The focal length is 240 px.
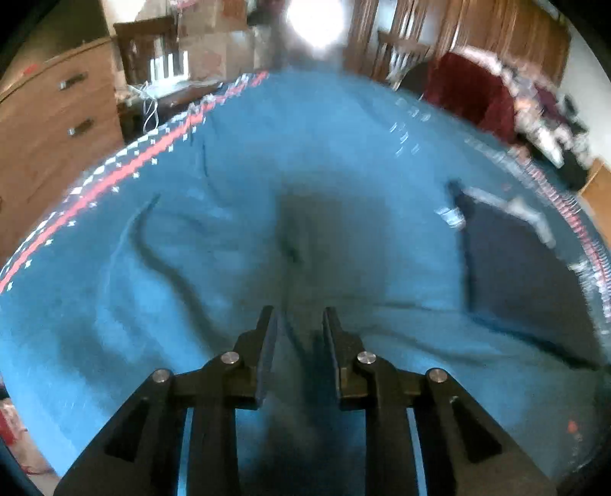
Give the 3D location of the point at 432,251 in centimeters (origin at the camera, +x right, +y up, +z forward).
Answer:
(13.5, 0.3, 22.4)

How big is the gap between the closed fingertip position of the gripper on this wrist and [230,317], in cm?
5.2

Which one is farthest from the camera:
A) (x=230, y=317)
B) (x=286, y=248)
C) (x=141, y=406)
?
(x=286, y=248)

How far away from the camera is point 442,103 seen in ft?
3.55

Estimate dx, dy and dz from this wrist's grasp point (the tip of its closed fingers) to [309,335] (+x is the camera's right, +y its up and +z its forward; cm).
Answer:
(0.4, -1.8, 1.9)

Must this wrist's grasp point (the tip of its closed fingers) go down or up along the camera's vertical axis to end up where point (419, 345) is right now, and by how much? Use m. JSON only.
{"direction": "down", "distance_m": 0.034}

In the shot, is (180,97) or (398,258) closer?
(398,258)

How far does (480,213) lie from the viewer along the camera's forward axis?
0.993 ft

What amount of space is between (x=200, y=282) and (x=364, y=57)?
7.094 ft

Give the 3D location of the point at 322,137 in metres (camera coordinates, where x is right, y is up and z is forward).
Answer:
(0.027, 0.177, 0.327)

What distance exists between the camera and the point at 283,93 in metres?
0.43

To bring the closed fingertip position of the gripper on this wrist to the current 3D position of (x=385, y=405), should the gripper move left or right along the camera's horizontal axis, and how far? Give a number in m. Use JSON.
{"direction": "right", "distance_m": 0.022}

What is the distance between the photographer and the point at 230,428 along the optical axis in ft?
0.15

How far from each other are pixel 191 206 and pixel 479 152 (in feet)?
2.65

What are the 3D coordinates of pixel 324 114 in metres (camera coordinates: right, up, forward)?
(0.037, 0.263, 0.388)

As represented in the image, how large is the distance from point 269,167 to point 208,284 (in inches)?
6.36

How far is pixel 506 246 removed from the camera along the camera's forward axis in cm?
26.1

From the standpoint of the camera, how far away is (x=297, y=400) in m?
0.12

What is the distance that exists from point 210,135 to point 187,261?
0.733ft

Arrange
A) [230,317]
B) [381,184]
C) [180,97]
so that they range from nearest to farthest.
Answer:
1. [230,317]
2. [381,184]
3. [180,97]

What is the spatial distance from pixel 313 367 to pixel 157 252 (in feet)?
0.48

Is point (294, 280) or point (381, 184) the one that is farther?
point (381, 184)

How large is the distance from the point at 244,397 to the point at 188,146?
318mm

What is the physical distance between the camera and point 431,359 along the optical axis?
0.487ft

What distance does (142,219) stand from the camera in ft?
0.61

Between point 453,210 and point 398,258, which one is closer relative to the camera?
point 398,258

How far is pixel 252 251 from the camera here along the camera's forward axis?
0.18 metres
